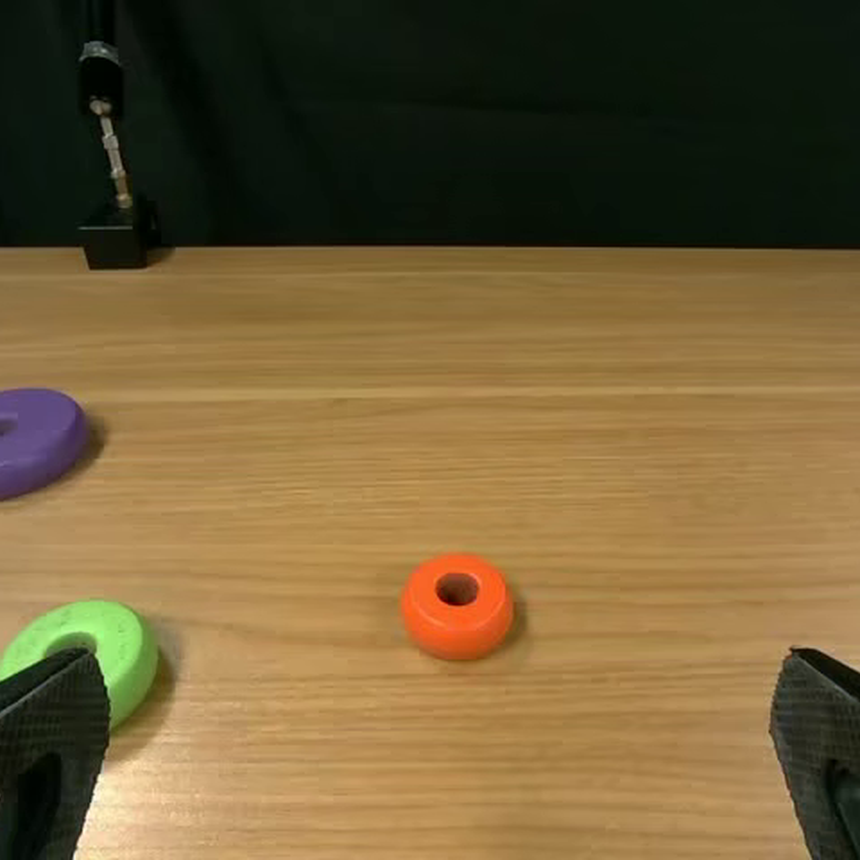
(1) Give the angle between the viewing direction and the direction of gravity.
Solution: 54°
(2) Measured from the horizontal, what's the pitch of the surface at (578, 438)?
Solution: 0°
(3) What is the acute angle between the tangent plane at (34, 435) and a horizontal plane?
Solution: 2°
